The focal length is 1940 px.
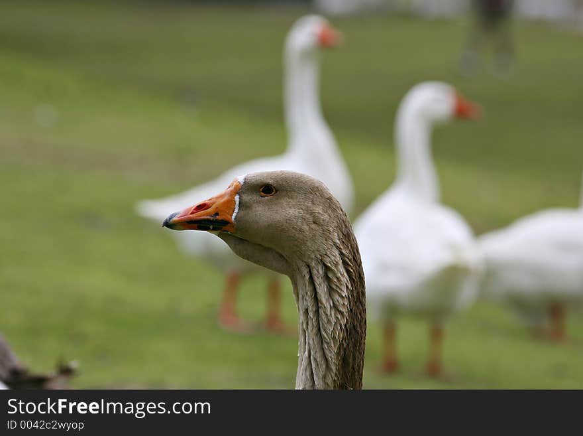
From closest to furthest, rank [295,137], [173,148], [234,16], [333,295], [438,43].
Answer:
1. [333,295]
2. [295,137]
3. [173,148]
4. [438,43]
5. [234,16]

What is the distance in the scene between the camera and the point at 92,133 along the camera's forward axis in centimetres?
2905

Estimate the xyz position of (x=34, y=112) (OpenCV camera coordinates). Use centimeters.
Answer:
(-400, -164, 3019)

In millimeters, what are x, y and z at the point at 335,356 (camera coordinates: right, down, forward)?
(139, 438, 6125)

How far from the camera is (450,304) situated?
13.8 metres

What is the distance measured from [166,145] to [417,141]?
1321 centimetres

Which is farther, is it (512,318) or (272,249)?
(512,318)

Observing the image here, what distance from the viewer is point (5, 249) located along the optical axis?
59.9ft

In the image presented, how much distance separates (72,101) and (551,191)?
869 cm

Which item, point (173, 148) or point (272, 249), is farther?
point (173, 148)

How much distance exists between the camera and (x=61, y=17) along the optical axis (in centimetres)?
5328

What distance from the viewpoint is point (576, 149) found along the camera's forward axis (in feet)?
107

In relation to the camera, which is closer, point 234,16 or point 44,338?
point 44,338

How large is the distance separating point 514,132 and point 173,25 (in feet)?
65.3

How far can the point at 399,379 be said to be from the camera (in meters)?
14.4

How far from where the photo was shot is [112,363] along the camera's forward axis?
13.6 m

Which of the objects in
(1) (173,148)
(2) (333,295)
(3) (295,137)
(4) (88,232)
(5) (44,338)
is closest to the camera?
(2) (333,295)

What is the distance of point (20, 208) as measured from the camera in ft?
69.5

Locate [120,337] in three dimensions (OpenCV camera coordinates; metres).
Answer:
(-1.30, 0.91, 14.71)

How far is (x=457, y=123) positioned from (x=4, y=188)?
603 inches

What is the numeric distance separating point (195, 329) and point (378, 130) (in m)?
19.1

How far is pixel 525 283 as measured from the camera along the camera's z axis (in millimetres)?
17266

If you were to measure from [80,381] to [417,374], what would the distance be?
3.25 m
